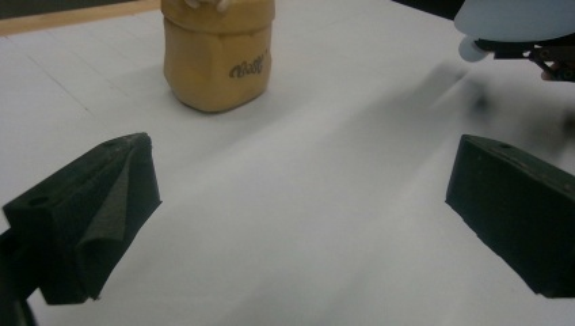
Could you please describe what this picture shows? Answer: A robot gripper's two dark jaws are open over a white surface, with a tan container bearing dark lettering near the top and a partly visible pale object at the upper right.
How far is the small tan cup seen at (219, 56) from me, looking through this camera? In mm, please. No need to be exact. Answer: about 192 millimeters
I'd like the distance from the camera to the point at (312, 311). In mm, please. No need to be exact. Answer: about 128 millimeters
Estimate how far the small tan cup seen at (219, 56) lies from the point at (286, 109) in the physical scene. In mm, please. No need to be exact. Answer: about 70 millimeters
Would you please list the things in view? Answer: Two dark gripper jaws, a tan container with dark writing, a pale object at the upper right, and a white surface.
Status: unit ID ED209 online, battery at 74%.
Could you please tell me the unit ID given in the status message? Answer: The unit ID is ED209.
